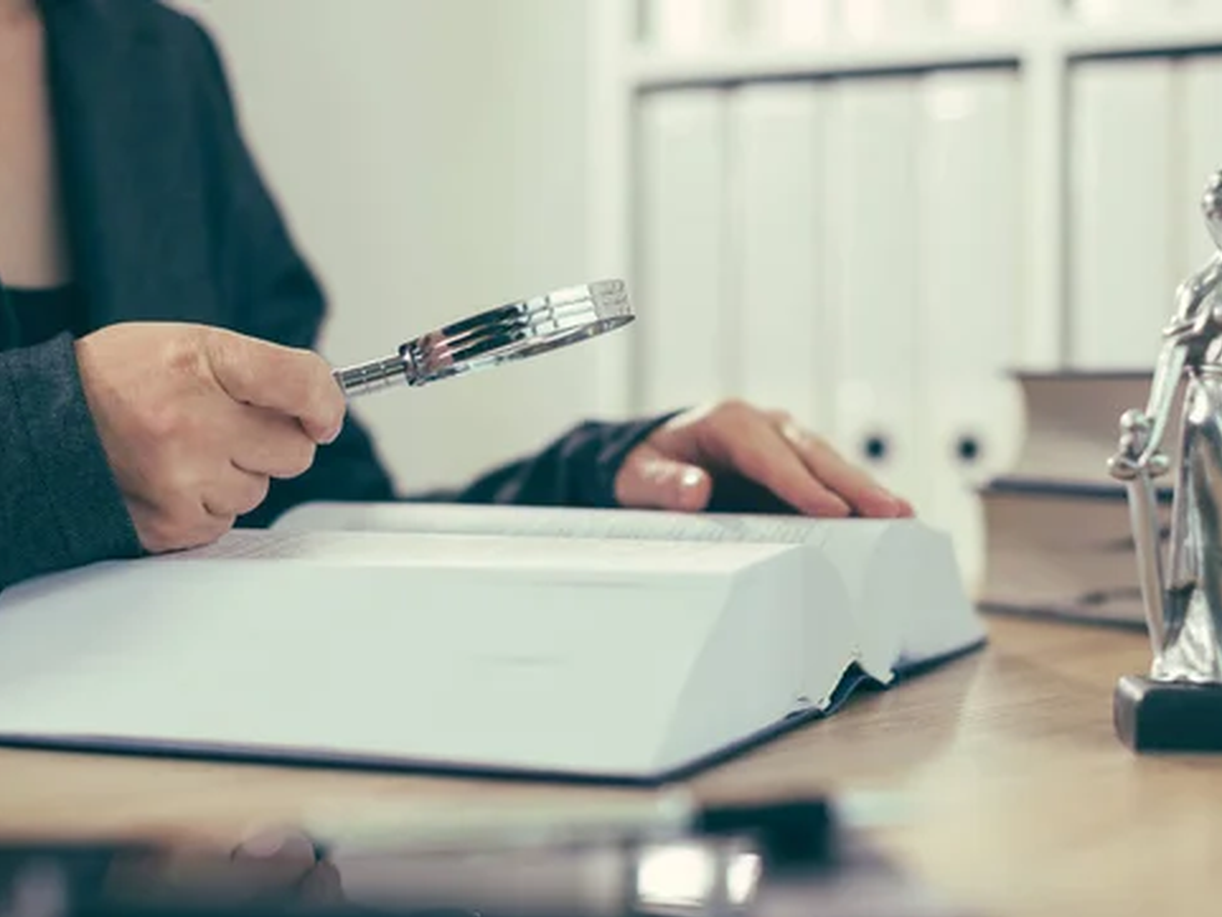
camera-to-binder on shelf located at (x=969, y=290) distance:
157 cm
pixel (x=1200, y=661)-pixel (x=1063, y=448) closer to camera:
pixel (x=1200, y=661)
camera-nearest of pixel (x=110, y=140) and the magnifying glass located at (x=496, y=339):
the magnifying glass located at (x=496, y=339)
the binder on shelf located at (x=969, y=290)–the magnifying glass located at (x=496, y=339) distance:
75 cm
pixel (x=1195, y=313) distance from viewpoint:
81 cm
